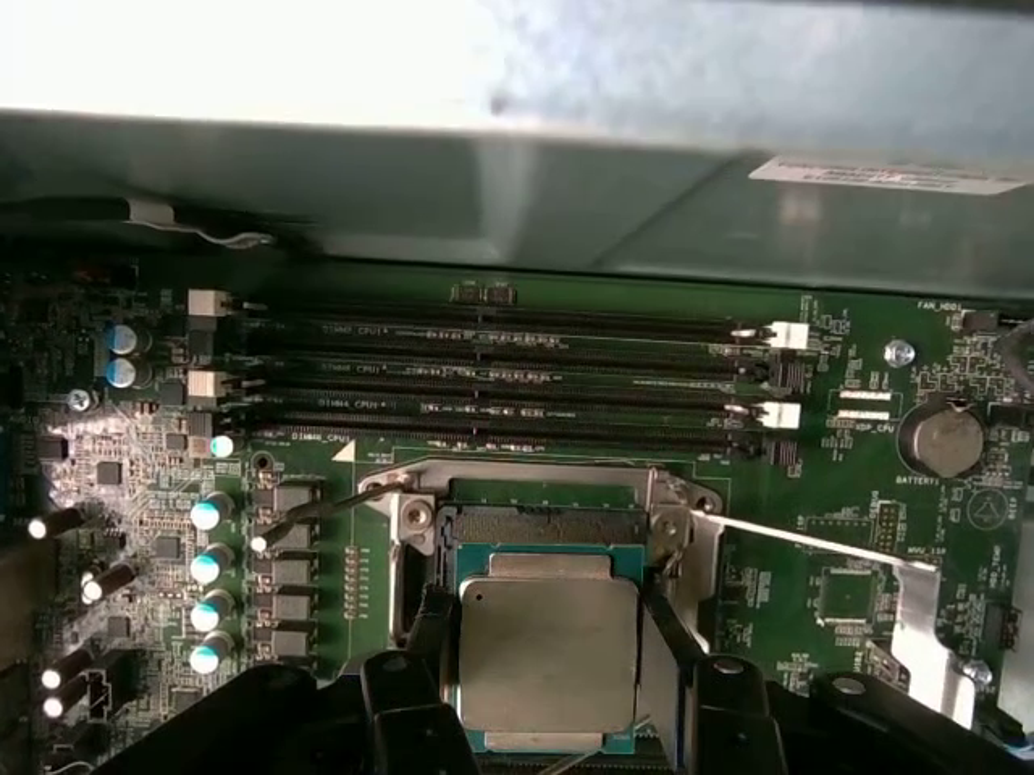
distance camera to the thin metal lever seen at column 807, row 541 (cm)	18
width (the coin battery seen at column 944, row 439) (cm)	2
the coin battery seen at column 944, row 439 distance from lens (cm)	18
